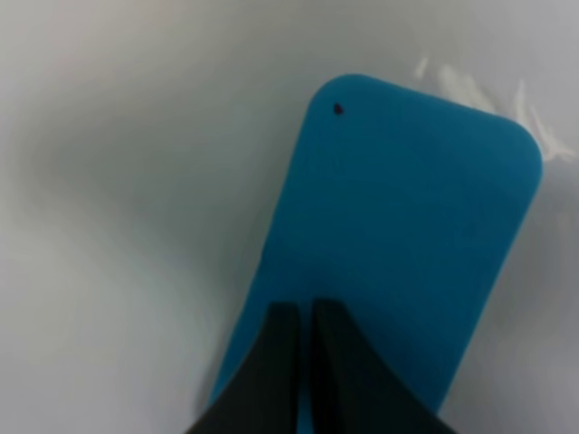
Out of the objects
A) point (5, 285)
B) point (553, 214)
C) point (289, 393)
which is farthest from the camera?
point (5, 285)

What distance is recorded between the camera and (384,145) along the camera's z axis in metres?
0.12

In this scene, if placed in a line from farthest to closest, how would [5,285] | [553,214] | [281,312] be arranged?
[5,285] → [553,214] → [281,312]

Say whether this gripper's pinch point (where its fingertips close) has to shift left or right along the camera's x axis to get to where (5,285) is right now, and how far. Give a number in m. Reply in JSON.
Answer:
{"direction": "left", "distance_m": 0.084}

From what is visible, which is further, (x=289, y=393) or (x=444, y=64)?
(x=444, y=64)

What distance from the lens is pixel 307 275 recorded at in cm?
12.2

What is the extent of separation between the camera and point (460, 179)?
0.377 feet

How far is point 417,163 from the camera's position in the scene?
115mm

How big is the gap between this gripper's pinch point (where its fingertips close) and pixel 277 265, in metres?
0.02

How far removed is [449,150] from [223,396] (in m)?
0.07

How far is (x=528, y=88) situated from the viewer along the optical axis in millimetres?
134

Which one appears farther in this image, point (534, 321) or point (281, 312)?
point (534, 321)

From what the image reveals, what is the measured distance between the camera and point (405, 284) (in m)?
0.12

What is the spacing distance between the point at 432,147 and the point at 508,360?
0.06m

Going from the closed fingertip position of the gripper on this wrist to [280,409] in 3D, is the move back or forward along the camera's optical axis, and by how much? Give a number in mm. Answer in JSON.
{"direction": "back", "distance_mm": 40}

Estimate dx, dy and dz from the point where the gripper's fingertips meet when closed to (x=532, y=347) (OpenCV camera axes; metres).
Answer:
(0.056, 0.002, 0.016)

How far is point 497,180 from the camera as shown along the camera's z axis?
0.376ft

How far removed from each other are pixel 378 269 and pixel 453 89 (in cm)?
5.1

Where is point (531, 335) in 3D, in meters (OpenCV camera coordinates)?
(0.058, 0.029, 0.136)

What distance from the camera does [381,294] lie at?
0.12 meters

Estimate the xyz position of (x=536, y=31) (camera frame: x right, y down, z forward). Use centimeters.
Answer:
(5.9, -4.5, 13.4)

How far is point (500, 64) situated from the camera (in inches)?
5.31

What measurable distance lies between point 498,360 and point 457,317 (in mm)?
28

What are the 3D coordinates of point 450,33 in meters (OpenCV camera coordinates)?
(0.039, -0.046, 0.137)

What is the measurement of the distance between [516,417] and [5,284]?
0.14 metres

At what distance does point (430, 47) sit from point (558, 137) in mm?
38

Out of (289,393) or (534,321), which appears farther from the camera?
(534,321)
